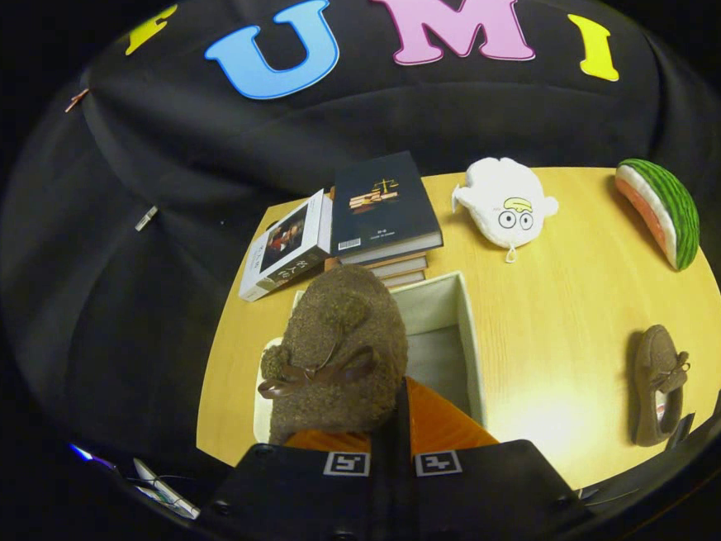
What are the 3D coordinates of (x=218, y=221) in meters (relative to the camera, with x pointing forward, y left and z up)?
(0.858, 0.509, 0.195)

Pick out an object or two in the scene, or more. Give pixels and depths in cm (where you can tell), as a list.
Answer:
- open storage box [464,327]
- bench [567,310]: 32.8 cm
- fuzzy brown shoe [340,352]

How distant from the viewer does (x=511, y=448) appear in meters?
0.06

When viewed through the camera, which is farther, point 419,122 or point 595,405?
point 419,122

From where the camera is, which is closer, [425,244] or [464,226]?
[425,244]

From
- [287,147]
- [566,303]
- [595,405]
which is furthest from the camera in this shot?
[287,147]

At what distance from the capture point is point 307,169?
0.71 m

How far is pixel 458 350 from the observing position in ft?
1.17

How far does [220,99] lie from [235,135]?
141mm

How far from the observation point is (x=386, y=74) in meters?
0.47

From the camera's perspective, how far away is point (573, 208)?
0.43 meters

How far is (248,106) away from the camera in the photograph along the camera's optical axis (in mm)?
536

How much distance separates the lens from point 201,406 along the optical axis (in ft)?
1.55

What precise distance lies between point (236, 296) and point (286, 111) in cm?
54.6

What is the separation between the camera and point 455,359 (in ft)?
1.16

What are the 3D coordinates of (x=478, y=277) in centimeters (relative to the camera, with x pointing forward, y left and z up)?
(42.6, -19.8, -1.3)

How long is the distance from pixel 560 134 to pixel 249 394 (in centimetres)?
104.9

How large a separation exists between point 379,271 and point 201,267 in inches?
31.33
